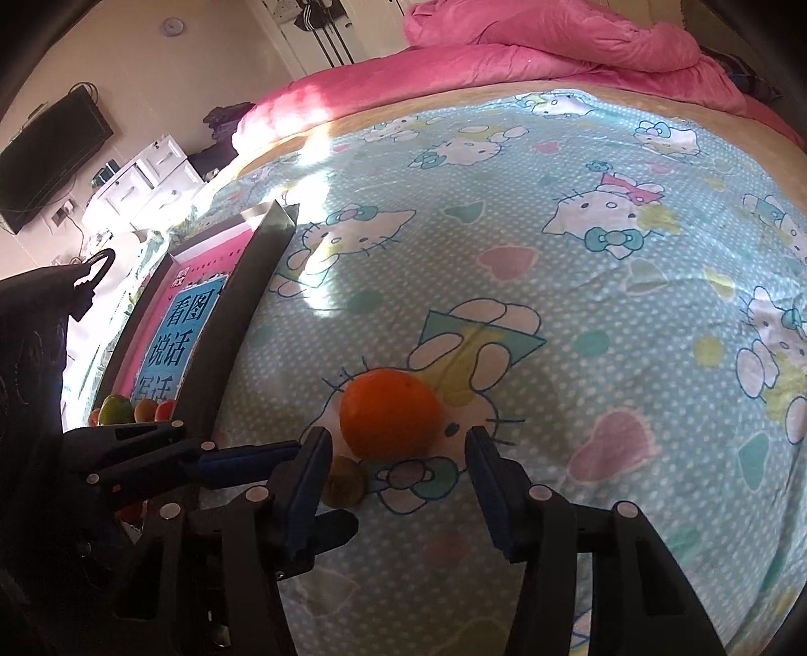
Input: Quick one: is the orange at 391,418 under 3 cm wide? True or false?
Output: false
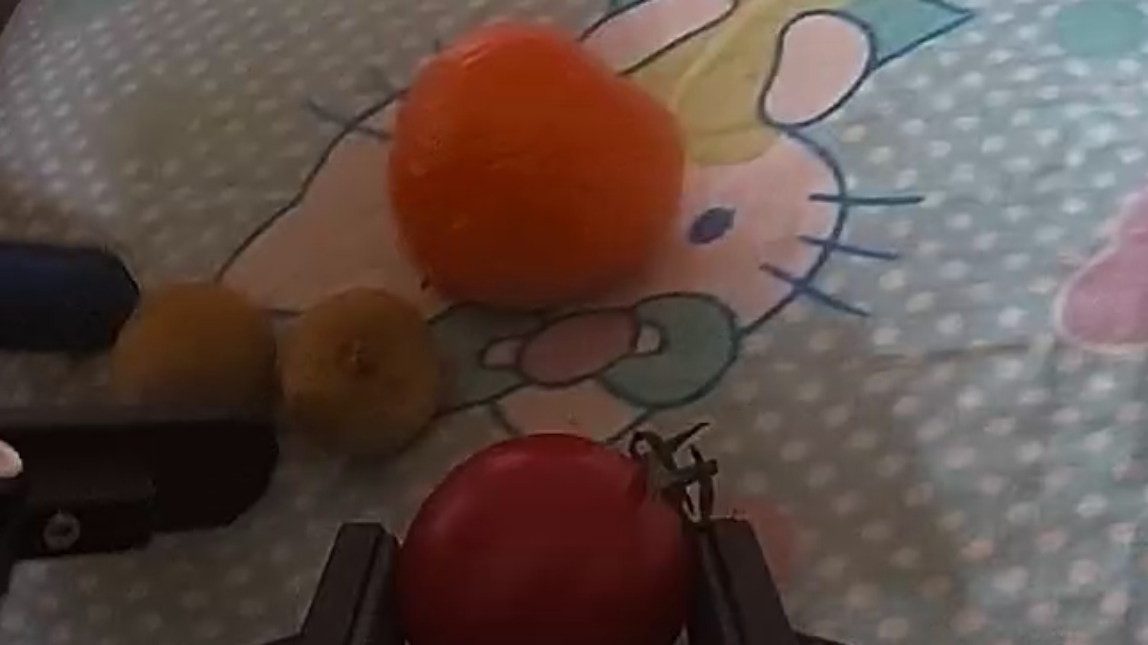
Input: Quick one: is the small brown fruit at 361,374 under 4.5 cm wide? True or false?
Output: true
